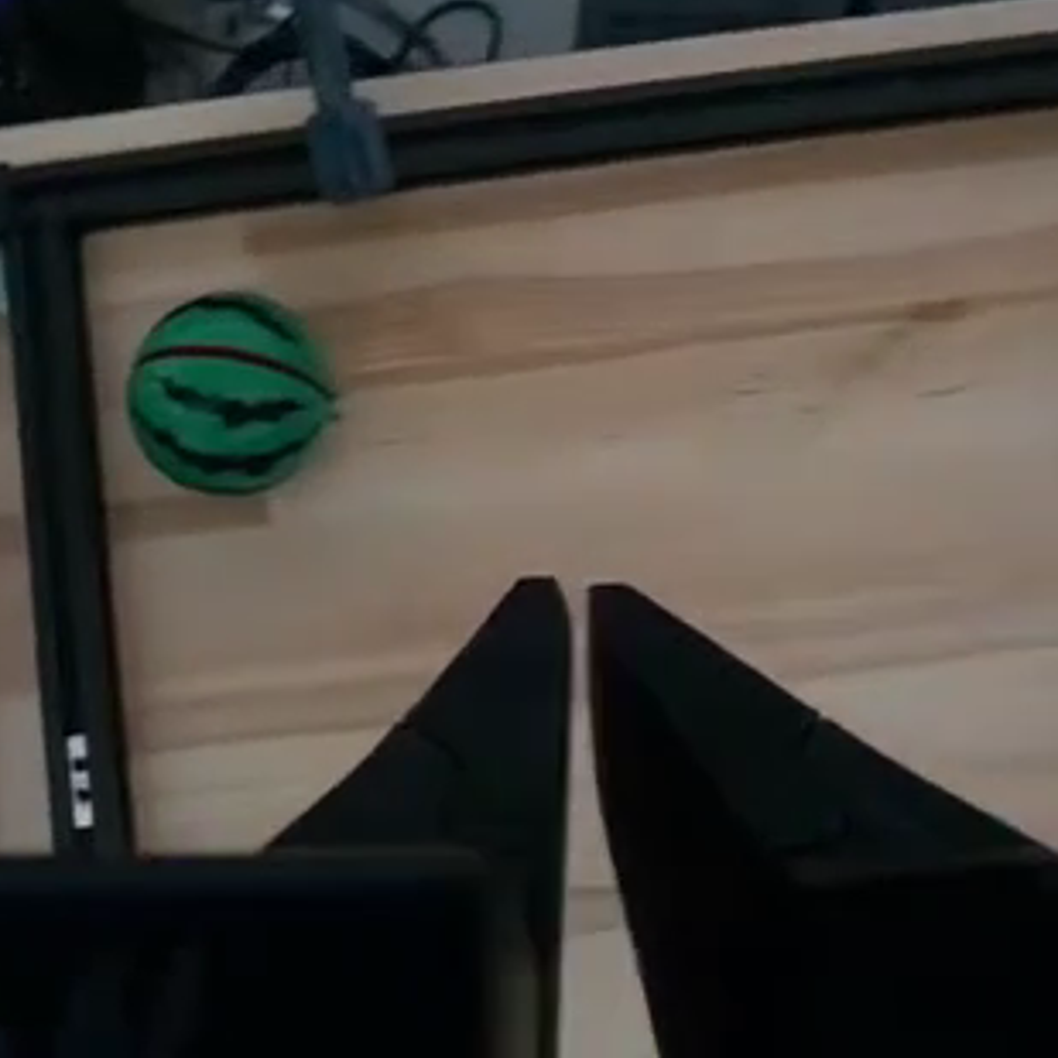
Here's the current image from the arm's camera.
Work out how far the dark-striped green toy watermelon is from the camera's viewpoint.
The depth of the dark-striped green toy watermelon is 12.5 inches.

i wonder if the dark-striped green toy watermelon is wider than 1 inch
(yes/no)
yes

